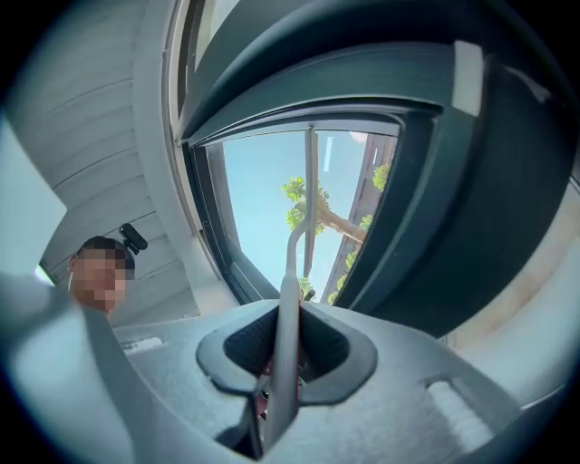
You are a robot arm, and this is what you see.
From this vantage point, how far off is the spot at x=320, y=315?
1. 3.0 inches
2. 1.3 inches
3. 2.0 inches
1
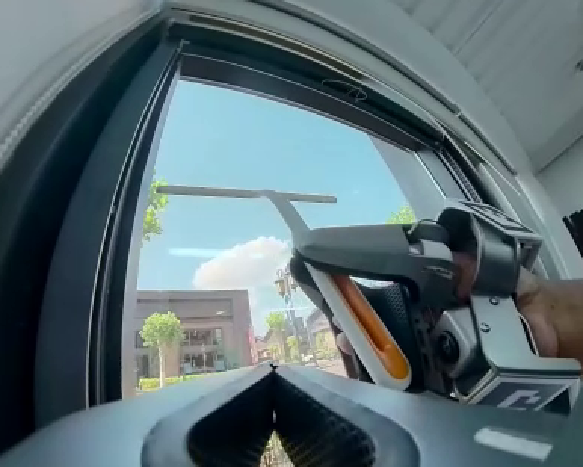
From this vantage point, how far off is the spot at x=245, y=55?
1. 14.2 inches
2. 24.5 inches
1
